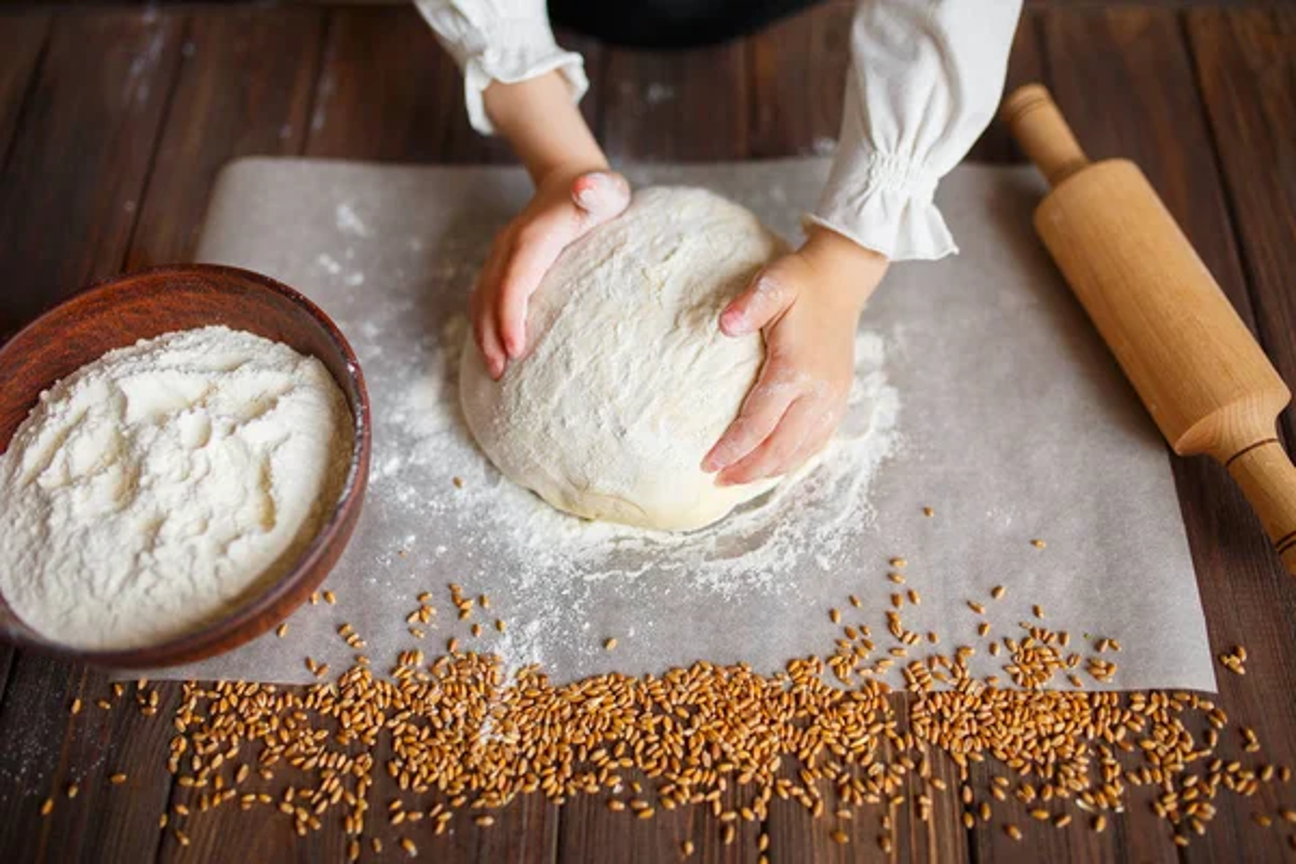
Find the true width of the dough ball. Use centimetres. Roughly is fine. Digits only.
17
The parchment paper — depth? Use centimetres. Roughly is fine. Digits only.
81
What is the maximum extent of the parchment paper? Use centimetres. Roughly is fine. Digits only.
52
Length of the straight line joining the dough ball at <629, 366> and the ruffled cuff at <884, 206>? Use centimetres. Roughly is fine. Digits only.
15
